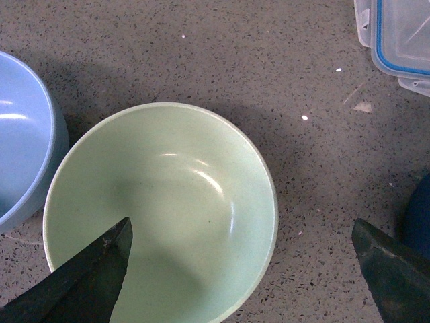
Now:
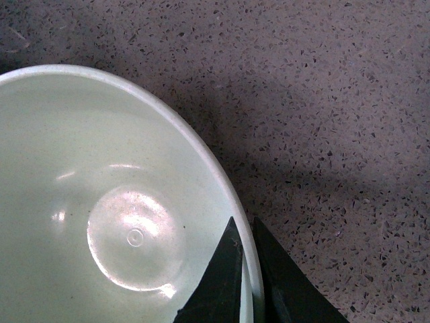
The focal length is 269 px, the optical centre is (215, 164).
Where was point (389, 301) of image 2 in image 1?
[335, 277]
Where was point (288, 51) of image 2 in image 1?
[263, 109]
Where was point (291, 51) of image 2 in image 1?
[265, 109]
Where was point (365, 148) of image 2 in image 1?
[316, 174]
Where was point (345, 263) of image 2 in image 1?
[305, 252]
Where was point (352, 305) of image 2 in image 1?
[311, 281]
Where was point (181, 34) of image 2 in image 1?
[189, 97]
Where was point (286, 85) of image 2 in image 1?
[262, 132]
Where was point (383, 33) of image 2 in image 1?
[325, 98]
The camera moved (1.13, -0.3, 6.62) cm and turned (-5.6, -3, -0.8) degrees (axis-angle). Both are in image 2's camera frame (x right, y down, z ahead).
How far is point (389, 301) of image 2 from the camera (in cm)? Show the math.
In image 1: (335, 277)
Lens distortion: small
With the camera's turn undone = (335, 277) rotated by (5.6, 3, 0.8) degrees = (346, 251)
Disparity in y = 251 - 301 = -50 px
Pixels from centre = 251 - 164 = 87 px
Depth = (focal length · move down - pixels from centre · move ahead) / disparity = (269 · (-0.3) - 87 · 6.62) / (-50) = (-80.7 - 575.94) / (-50) = -656.64 / (-50) = 13.1 cm
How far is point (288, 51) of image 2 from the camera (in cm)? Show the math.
In image 1: (263, 109)
Lens distortion: small
With the camera's turn undone = (263, 109) rotated by (5.6, 3, 0.8) degrees = (280, 81)
Disparity in y = 81 - 51 = 30 px
Pixels from centre = 81 - 164 = -83 px
Depth = (focal length · move down - pixels from centre · move ahead) / disparity = (269 · (-0.3) - (-83) · 6.62) / 30 = (-80.7 - (-549.46)) / 30 = 468.76 / 30 = 15.6 cm
